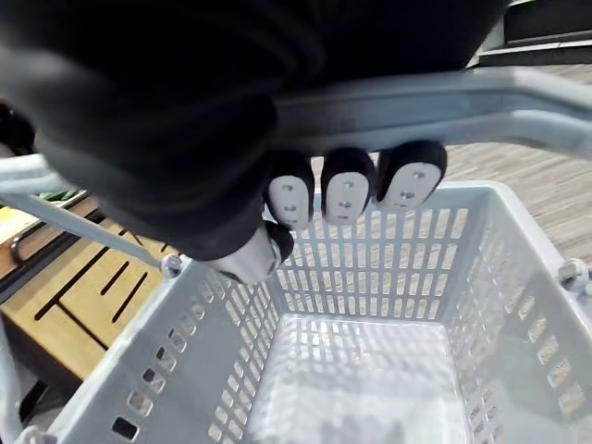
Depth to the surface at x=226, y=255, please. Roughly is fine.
8 centimetres
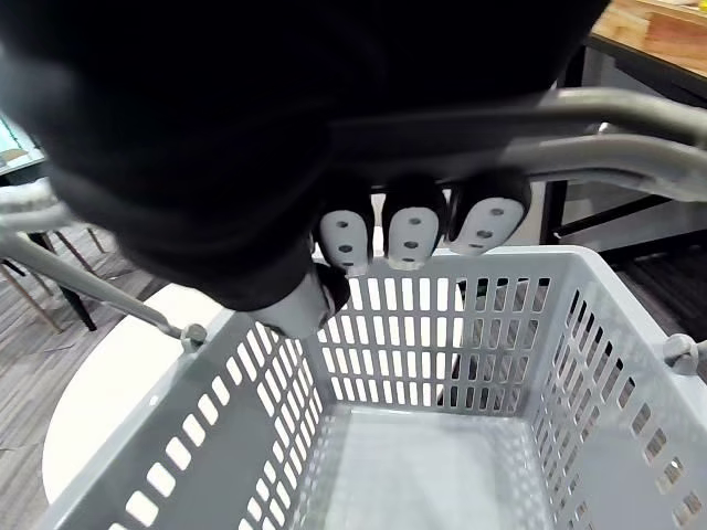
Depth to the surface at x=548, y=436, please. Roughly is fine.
27 centimetres
